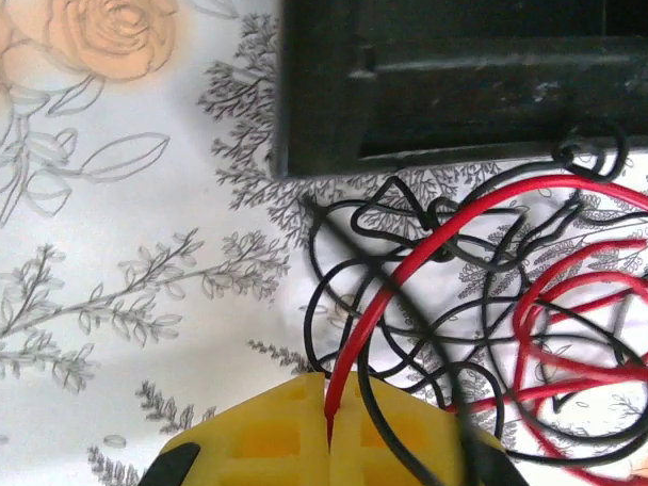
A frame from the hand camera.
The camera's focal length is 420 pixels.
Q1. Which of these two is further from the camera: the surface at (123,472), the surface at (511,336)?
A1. the surface at (511,336)

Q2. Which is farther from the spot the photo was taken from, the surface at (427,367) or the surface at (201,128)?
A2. the surface at (427,367)

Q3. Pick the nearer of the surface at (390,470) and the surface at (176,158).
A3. the surface at (390,470)

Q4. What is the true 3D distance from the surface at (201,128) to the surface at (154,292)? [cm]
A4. approximately 4.2 cm

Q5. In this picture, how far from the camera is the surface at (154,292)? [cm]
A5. approximately 10.2 cm

